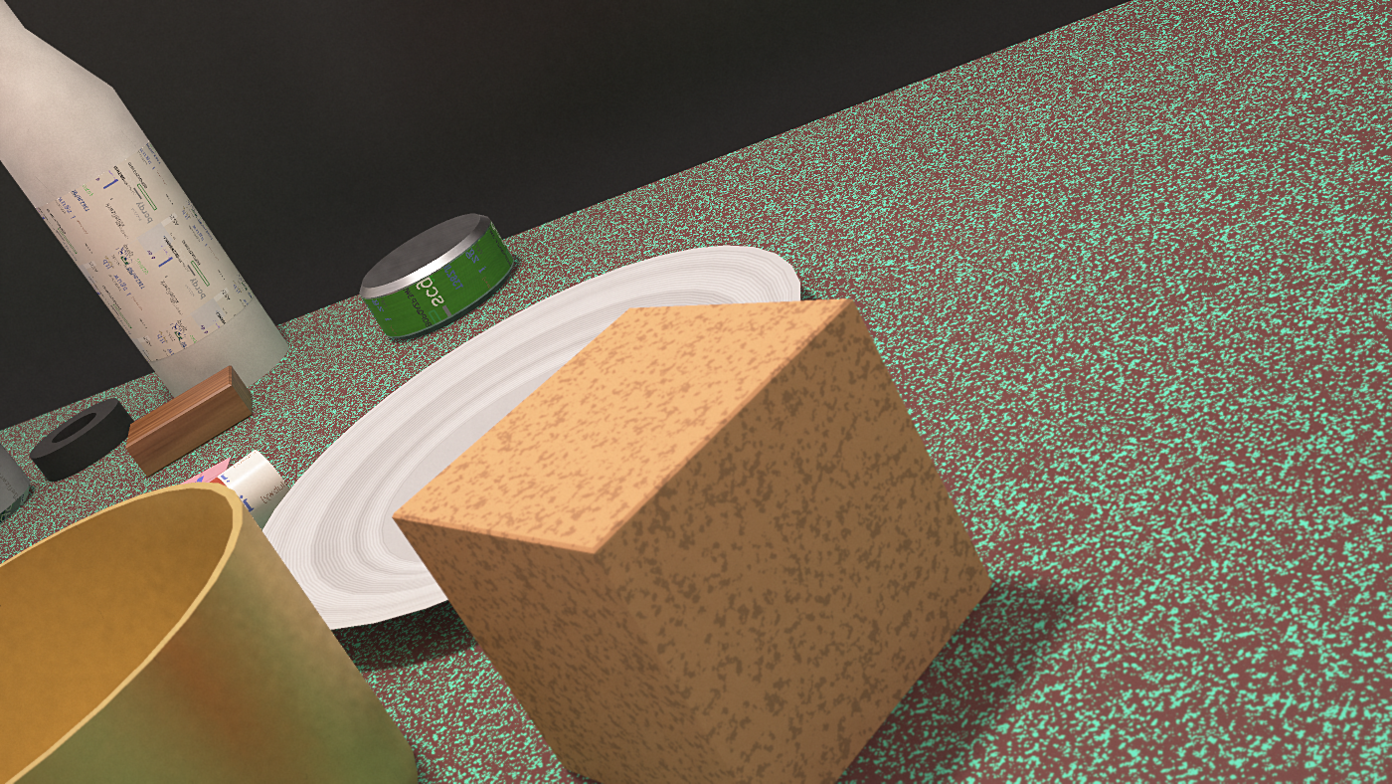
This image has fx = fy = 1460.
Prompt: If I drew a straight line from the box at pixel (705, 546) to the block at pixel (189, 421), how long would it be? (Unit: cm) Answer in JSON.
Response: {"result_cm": 58.7}

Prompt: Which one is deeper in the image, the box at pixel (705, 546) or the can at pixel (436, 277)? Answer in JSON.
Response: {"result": "can"}

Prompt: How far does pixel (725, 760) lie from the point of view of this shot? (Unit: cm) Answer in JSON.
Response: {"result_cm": 32.3}

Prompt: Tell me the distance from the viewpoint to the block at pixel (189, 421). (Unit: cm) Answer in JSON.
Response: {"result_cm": 82.9}

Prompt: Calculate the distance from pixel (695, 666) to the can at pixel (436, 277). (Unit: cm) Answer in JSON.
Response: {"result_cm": 51.2}

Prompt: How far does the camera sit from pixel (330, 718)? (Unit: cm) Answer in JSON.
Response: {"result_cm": 39.4}

